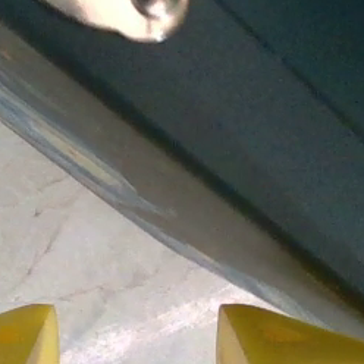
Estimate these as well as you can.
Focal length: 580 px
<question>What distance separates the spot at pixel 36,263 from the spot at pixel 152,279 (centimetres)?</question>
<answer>Approximately 4.0 centimetres.</answer>
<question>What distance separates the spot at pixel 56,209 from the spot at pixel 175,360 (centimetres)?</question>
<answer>Approximately 6.9 centimetres.</answer>
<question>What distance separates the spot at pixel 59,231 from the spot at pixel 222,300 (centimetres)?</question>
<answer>Approximately 6.5 centimetres.</answer>
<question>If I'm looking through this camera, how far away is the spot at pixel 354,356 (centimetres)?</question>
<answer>It's 7.6 centimetres away.</answer>
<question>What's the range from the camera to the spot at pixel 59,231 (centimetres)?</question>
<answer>Looks like 18.5 centimetres.</answer>
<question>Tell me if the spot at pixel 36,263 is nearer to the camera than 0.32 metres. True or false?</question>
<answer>true</answer>
